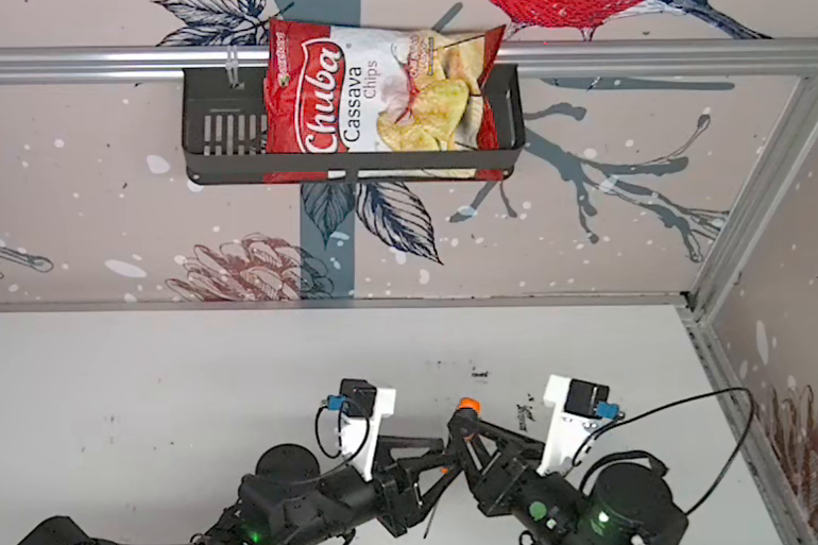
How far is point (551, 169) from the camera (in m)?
1.104
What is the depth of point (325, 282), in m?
1.253
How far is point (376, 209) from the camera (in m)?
1.159
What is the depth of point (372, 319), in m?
1.257
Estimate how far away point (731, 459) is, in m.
0.530
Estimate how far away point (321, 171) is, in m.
0.917
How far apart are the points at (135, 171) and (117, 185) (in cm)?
4.0
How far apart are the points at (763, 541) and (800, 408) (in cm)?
19.8
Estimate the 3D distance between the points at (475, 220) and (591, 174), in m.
0.173
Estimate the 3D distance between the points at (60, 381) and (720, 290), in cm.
103.8
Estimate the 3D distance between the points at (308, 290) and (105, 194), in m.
0.349
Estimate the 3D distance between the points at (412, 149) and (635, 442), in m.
0.520
